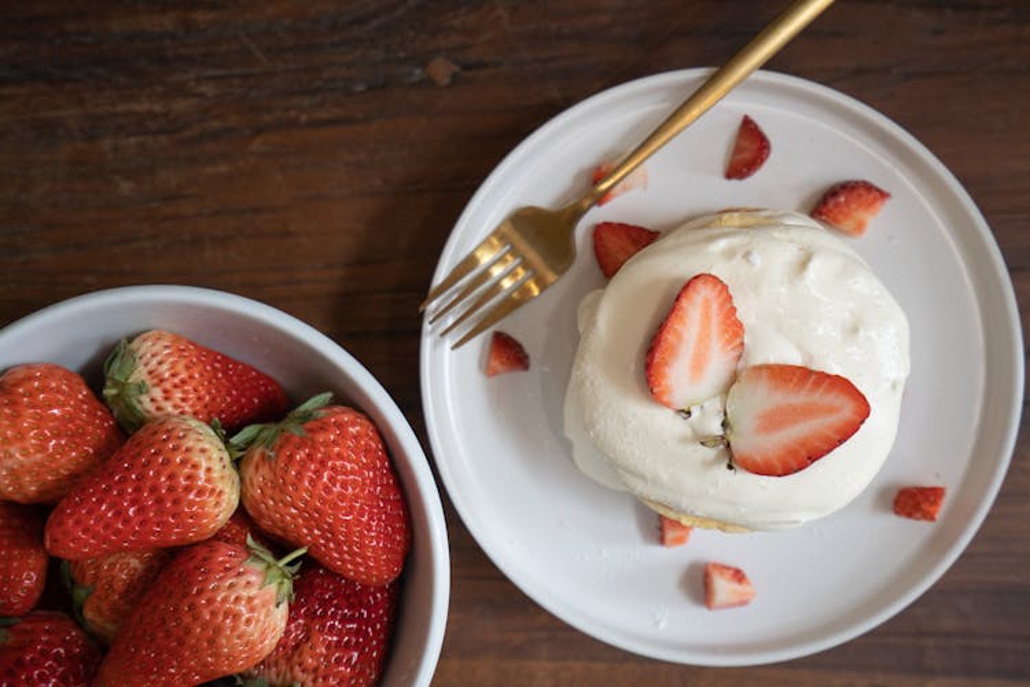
Seen from the camera, the red strawberry near column 149, row 493 lies at a depth of 35.7 cm.
The 3D distance between the fork tine near column 479, row 280 and the red strawberry near column 149, row 493 comes to 12.4 cm.
The z-distance from the camera to the sliced strawberry half near column 790, row 417 is 38.8 cm.
